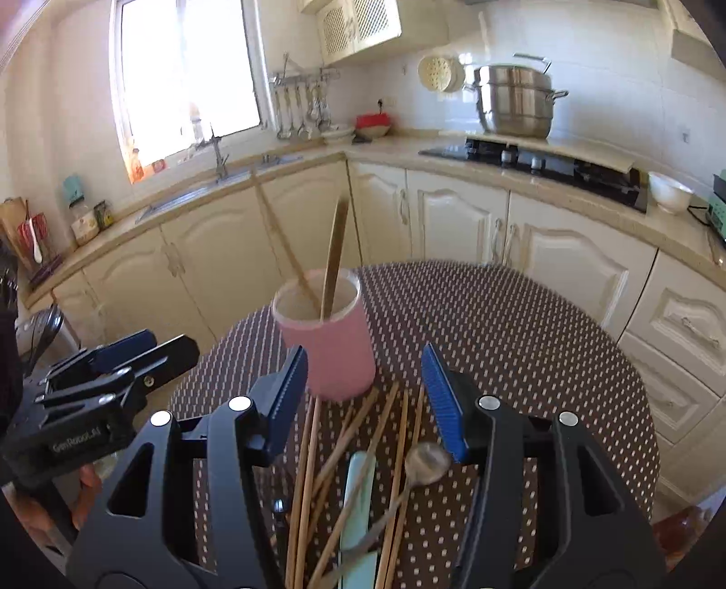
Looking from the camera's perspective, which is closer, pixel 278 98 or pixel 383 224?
pixel 383 224

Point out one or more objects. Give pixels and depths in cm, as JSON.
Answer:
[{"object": "pale green handle", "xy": [358, 512], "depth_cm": 16.2}, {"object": "metal spoon", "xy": [426, 459], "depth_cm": 19.7}, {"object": "pink cup", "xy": [333, 349], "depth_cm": 22.4}, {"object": "dotted tablecloth", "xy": [521, 344], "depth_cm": 28.9}, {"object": "loose chopsticks", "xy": [308, 473], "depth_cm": 19.4}]

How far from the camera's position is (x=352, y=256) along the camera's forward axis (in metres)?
1.464

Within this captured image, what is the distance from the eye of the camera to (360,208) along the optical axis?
1292 millimetres

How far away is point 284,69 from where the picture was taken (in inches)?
51.17

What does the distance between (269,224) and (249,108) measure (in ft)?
3.059

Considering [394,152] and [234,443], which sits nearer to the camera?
[234,443]

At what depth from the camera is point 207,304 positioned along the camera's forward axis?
1.113m

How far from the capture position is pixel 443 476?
184 mm

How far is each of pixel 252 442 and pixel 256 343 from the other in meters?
0.309

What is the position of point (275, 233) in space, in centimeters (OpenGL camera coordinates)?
(-39.1, 20.0, -117.2)

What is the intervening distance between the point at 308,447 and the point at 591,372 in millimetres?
310

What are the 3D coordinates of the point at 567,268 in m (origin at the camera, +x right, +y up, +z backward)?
(0.490, 0.025, -0.549)

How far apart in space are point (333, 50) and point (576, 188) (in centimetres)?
156.1

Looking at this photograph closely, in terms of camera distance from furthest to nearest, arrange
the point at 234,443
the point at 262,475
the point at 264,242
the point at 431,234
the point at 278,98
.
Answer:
the point at 278,98, the point at 264,242, the point at 431,234, the point at 262,475, the point at 234,443

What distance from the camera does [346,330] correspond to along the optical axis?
0.224 m

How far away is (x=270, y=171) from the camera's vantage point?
41.20 inches

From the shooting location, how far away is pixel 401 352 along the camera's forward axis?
31.0 cm
